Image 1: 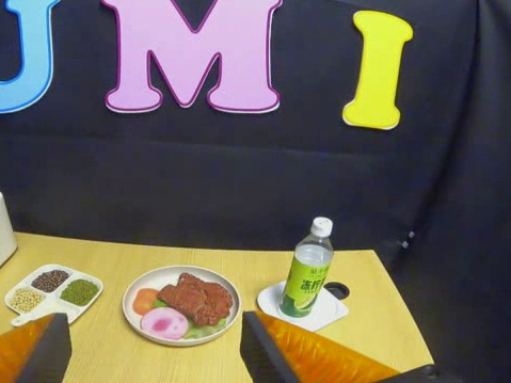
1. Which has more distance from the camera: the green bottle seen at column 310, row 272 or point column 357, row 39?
point column 357, row 39
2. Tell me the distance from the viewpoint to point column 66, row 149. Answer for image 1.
67.5 cm
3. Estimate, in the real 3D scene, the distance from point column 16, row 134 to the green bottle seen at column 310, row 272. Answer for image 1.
68.4 cm
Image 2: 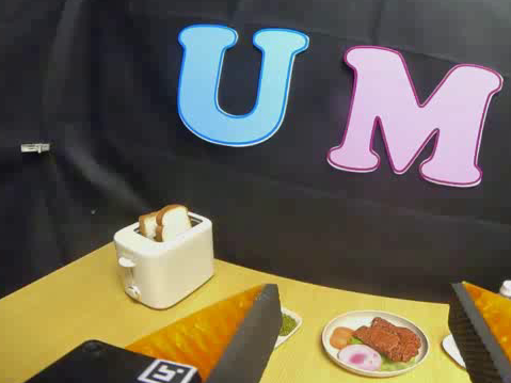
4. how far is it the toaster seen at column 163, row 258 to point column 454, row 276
67.0 cm
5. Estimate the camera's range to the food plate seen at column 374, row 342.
55.9 cm
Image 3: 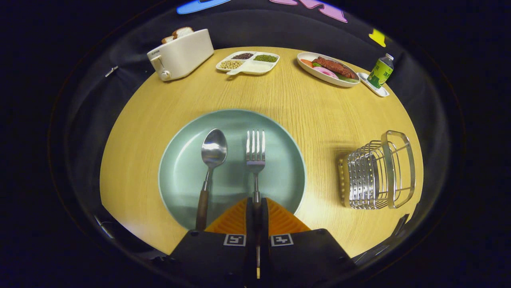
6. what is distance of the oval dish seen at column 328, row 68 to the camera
26.6 cm
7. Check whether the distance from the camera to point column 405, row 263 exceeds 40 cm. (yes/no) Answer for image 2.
yes
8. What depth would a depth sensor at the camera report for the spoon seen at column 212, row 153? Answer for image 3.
17.8 cm
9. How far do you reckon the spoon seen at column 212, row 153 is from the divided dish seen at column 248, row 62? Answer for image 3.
29.1 cm
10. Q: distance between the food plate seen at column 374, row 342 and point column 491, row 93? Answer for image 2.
63.6 cm
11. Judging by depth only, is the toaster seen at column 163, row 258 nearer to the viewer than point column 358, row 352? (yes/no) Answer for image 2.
no
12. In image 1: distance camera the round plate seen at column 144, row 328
49.4 cm
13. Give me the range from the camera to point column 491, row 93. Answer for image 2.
59.1 cm
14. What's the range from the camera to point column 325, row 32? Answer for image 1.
64.5 cm
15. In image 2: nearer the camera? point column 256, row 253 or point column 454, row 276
point column 454, row 276
